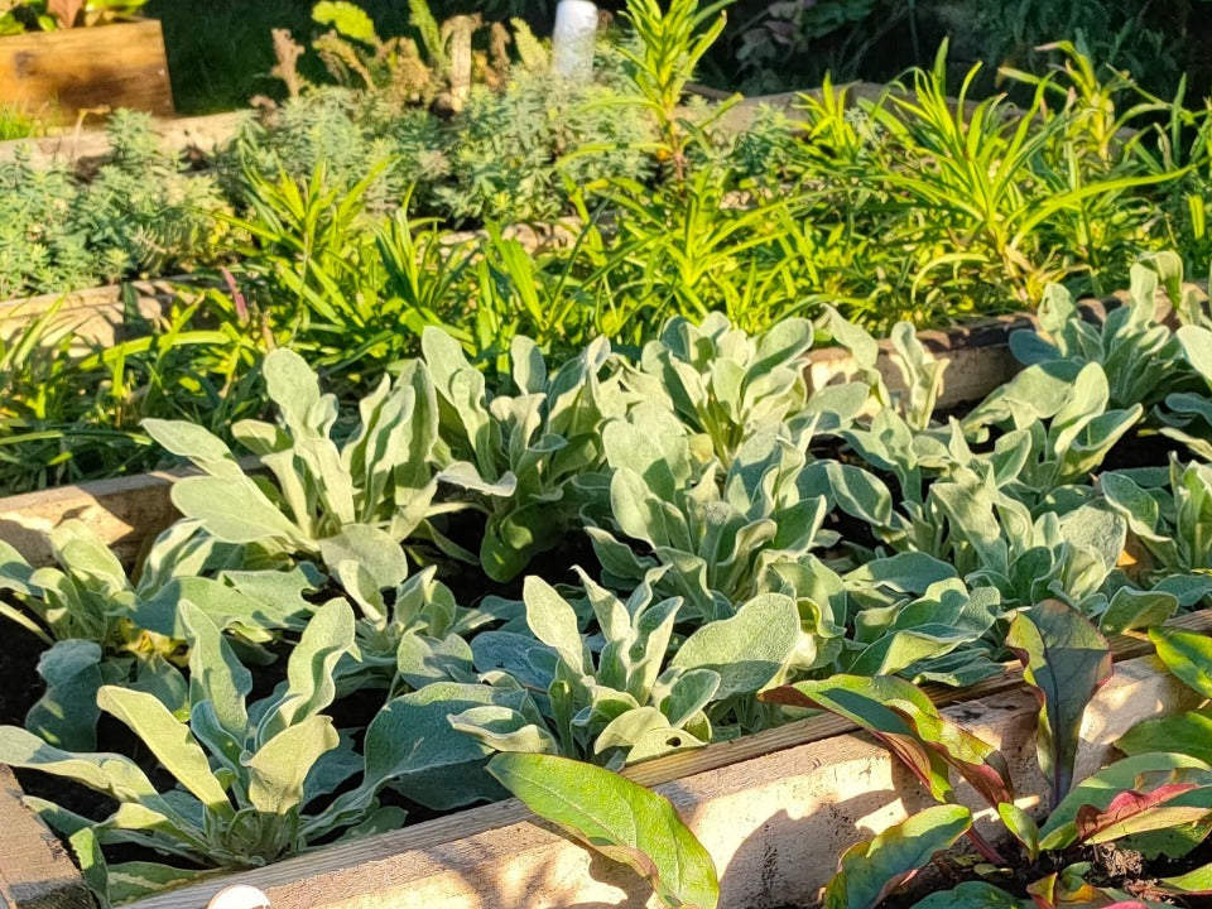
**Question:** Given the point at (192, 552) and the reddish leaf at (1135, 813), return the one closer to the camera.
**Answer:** the reddish leaf at (1135, 813)

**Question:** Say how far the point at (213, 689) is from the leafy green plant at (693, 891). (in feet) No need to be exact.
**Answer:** 1 ft

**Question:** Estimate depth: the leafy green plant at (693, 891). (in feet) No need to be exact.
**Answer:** 4 ft

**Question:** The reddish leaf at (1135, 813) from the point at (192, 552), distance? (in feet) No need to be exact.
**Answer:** 2 ft

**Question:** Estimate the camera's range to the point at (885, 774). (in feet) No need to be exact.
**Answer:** 4 ft

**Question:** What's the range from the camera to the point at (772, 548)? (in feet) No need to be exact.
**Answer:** 5 ft

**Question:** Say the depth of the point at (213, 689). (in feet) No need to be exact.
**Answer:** 4 ft

